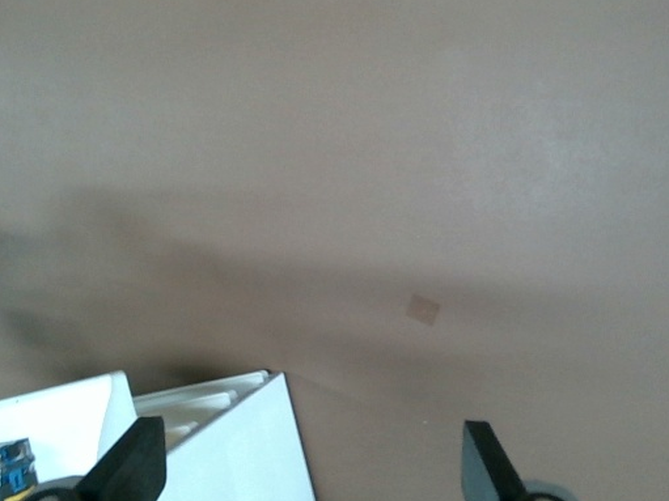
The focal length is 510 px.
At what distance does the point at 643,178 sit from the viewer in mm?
435

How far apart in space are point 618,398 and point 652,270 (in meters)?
0.122

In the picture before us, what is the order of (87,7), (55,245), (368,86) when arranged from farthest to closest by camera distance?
1. (55,245)
2. (87,7)
3. (368,86)

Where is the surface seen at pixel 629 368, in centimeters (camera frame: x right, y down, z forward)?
(26.9, 10.8, 45.2)

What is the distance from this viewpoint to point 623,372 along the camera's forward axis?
45.3 centimetres

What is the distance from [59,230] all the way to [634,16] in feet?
2.133

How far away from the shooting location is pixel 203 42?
1.789ft

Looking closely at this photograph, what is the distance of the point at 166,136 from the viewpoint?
1.863 feet

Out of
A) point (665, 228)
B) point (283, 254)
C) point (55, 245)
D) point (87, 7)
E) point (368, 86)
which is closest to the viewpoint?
point (665, 228)

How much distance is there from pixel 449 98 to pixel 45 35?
1.580 ft

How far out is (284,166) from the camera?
1.743 ft

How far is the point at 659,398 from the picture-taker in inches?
17.58

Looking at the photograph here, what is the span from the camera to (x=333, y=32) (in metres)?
0.504

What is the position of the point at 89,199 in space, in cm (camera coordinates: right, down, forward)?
(-28.9, -6.0, 60.5)

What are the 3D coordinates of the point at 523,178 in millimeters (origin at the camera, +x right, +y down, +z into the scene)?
(176, -67, 465)

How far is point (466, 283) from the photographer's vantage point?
48.7 cm

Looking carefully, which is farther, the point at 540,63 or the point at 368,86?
the point at 368,86

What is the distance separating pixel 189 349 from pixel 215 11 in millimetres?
373

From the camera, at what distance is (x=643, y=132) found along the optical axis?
432mm

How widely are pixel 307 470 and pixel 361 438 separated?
7.3 centimetres

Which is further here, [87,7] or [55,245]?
[55,245]

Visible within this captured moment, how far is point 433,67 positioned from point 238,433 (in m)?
0.379

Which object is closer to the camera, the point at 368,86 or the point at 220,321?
the point at 368,86
